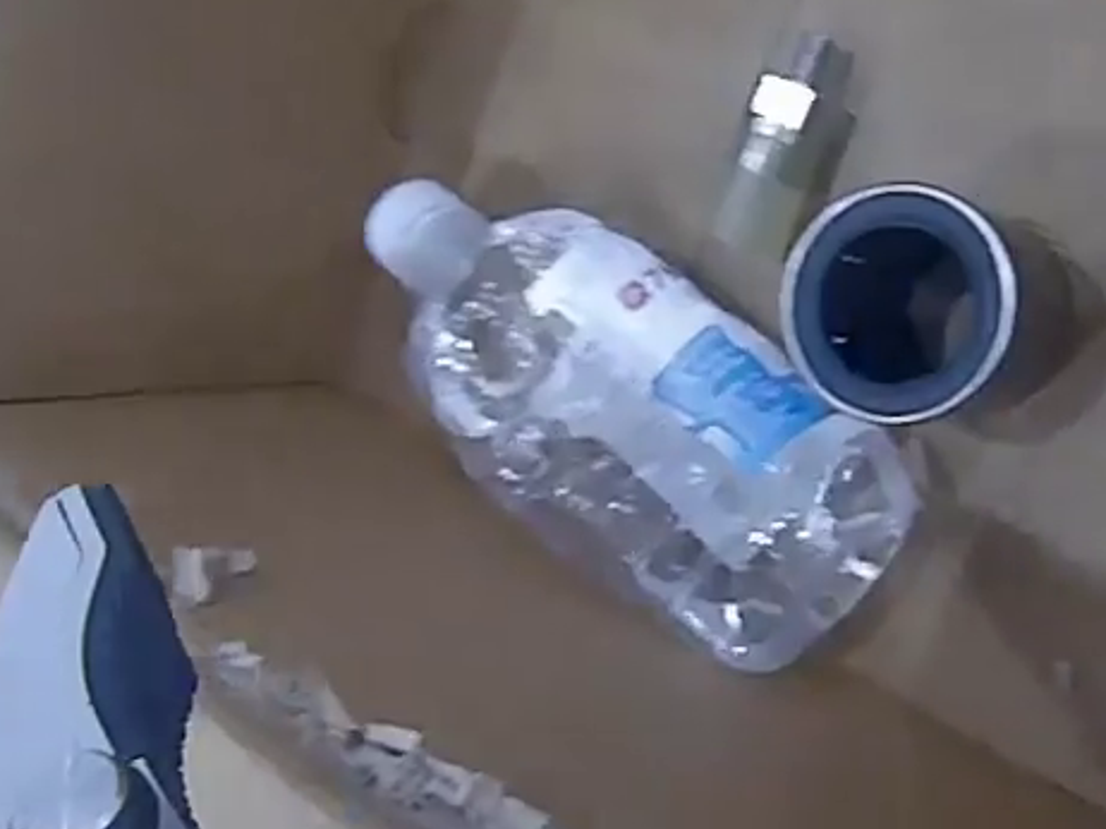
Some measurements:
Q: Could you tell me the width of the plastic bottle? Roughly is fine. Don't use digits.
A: seventy-nine millimetres
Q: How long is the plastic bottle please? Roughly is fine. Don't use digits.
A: one hundred eighty-one millimetres
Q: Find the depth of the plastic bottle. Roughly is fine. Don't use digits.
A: three hundred eighteen millimetres
